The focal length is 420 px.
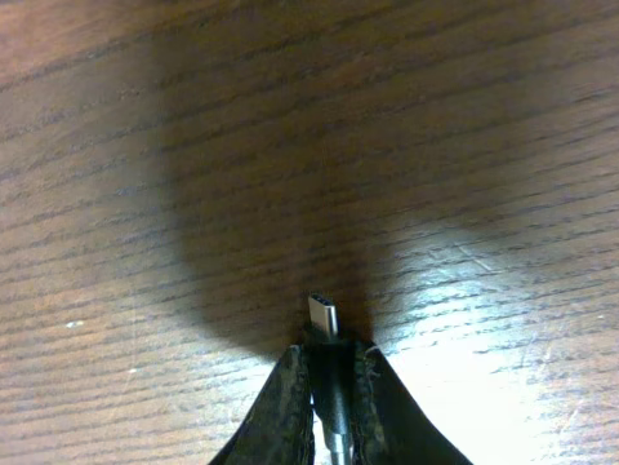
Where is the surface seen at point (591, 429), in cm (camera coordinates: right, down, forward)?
(6.6, 4.6, 9.6)

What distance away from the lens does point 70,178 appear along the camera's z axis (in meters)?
0.083

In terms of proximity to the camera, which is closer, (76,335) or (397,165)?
(397,165)

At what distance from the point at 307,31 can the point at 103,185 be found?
4.9 cm

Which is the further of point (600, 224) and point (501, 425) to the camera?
point (501, 425)

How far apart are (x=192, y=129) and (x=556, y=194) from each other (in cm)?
6.8

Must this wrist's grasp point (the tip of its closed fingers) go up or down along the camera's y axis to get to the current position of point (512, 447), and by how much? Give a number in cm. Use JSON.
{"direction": "down", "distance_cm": 1.8}

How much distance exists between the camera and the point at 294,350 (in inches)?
3.54

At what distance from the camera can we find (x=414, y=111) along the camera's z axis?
73 millimetres

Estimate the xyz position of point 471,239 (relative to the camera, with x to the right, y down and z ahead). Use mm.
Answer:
(32, 1, 81)

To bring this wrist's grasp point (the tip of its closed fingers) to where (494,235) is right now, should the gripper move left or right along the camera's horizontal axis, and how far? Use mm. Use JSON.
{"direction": "right", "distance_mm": 34}

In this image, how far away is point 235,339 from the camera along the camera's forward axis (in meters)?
0.094

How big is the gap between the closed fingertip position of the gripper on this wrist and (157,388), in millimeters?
39

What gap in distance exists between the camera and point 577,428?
9.6 cm

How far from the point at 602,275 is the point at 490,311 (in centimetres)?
2.3

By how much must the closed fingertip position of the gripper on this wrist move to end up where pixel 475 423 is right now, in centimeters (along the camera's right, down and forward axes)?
(3.7, 1.1, 0.3)

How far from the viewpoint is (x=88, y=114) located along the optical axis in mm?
78

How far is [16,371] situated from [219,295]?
2.31 inches

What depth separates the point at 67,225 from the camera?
87 millimetres

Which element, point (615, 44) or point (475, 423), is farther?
point (475, 423)

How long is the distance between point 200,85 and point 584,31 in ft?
0.212

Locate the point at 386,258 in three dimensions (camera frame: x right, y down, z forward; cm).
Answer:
(1.5, 0.5, 8.4)

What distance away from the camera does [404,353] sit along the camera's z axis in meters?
0.092

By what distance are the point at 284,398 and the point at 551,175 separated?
0.062 meters

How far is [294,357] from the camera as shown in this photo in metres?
0.088
